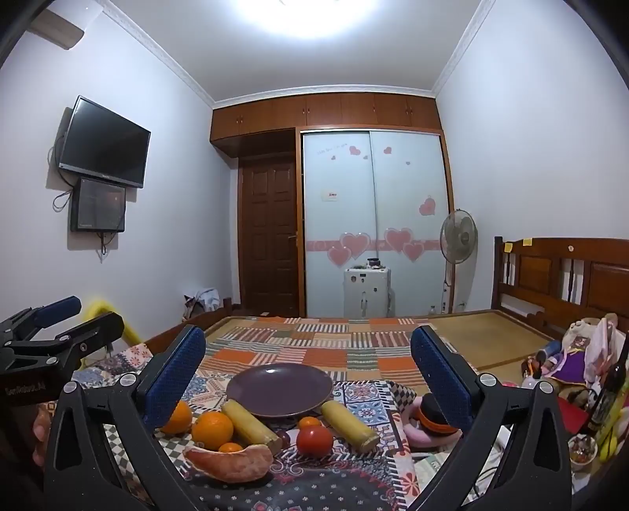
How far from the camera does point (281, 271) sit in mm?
2991

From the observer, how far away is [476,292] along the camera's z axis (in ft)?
5.523

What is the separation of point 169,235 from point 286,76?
1.934 metres

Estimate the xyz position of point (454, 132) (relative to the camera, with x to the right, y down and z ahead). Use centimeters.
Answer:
(142.3, -124.4, 179.7)

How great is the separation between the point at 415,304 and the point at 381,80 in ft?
7.705

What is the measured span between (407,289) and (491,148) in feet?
4.905

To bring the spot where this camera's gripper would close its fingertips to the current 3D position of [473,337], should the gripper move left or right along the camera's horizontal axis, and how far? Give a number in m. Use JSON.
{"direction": "right", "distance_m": 0.840}

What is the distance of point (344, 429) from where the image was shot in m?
0.274

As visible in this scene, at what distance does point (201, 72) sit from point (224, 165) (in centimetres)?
132.3

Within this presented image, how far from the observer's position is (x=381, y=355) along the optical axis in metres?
0.941

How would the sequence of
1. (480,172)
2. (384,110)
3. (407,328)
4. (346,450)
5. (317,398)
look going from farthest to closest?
1. (384,110)
2. (480,172)
3. (407,328)
4. (317,398)
5. (346,450)

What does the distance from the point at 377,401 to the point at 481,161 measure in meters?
1.957

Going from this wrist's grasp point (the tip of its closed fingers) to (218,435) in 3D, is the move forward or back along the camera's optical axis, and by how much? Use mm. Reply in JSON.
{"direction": "forward", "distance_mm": 103}

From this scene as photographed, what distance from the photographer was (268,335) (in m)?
1.238

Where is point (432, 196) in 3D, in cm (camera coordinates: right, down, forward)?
(124.2, -64.2, 212.4)

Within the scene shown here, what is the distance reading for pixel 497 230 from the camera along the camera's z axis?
4.423 feet

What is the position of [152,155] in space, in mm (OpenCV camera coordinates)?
(-1217, -834, 1504)

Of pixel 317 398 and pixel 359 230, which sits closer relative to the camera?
pixel 317 398

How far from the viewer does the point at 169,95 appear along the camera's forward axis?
153.1 cm

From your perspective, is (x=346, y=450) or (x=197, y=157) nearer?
(x=346, y=450)

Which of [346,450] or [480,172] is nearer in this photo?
[346,450]

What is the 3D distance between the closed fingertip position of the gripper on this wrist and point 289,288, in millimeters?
2876

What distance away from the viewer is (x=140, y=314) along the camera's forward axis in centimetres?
142.1

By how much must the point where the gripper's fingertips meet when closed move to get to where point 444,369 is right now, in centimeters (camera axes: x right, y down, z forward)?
(5.2, 0.6, -5.2)

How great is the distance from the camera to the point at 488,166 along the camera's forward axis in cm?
136.3

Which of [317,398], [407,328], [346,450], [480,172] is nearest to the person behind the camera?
[346,450]

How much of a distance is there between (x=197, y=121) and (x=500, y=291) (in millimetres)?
3124
